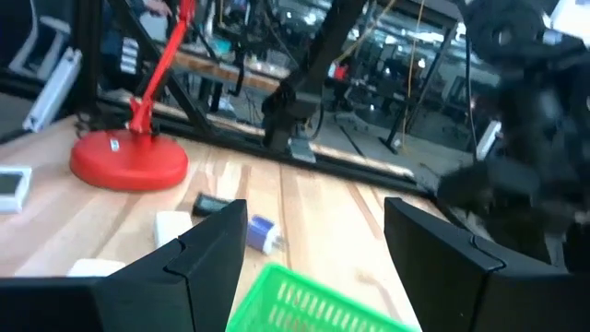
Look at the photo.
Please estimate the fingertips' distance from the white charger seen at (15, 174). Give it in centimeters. ~37.1 cm
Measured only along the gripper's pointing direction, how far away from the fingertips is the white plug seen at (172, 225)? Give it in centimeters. ~16.9 cm
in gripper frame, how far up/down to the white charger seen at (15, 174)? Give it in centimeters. 6.7 cm down
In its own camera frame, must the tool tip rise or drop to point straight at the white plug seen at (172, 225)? down
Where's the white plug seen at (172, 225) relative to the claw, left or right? left
